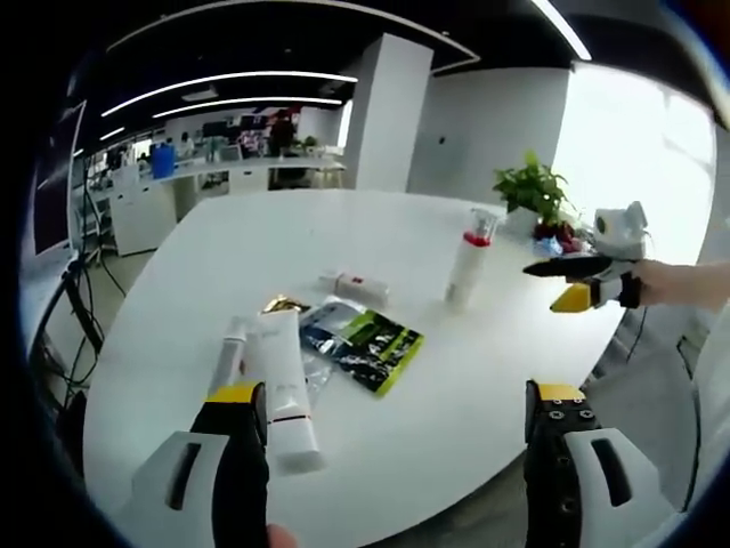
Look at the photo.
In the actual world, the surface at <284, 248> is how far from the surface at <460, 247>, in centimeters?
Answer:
36.3 centimeters
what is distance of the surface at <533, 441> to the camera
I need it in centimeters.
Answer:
6.7 centimeters
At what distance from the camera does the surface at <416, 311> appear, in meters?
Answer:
0.376 meters
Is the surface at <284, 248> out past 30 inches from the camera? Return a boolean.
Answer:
false
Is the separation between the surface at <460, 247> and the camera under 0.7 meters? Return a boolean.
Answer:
true
